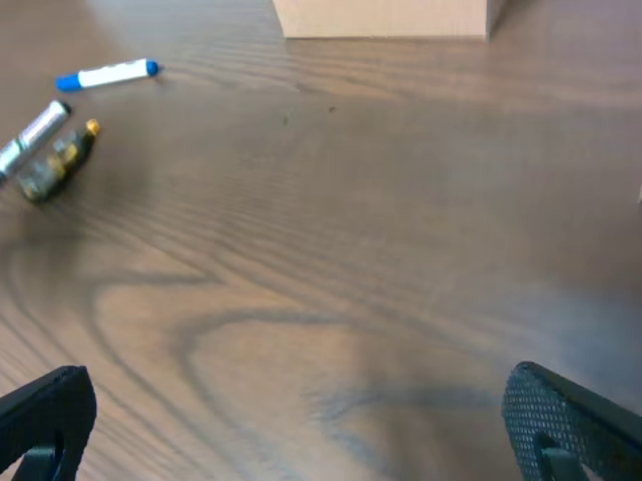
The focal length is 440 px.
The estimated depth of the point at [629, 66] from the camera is 11.3 inches.
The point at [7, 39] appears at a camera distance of 26.0 inches.
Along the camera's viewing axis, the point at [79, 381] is 3.5 inches out.
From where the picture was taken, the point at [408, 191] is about 10.8 inches away.
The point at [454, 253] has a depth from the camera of 9.5 inches.
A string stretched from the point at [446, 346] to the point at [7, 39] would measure 32.0 inches.
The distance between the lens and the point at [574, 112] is 10.8 inches.
